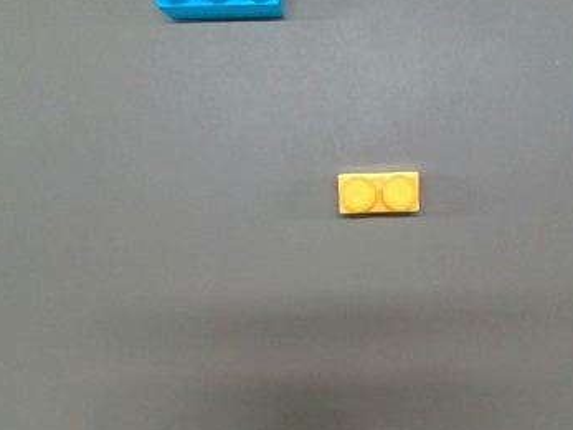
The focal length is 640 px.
[request] 7 centimeters wide hole, the small two-stud yellow block near x=383, y=192 pass or not
[reply] Yes.
[request] Length of the small two-stud yellow block near x=383, y=192? No need to be exact. Reply in plain English.
[reply] It's about 6 centimeters long.
[request] Range to the small two-stud yellow block near x=383, y=192? No need to be exact. Reply in plain English.
[reply] The small two-stud yellow block near x=383, y=192 sits about 50 centimeters away.
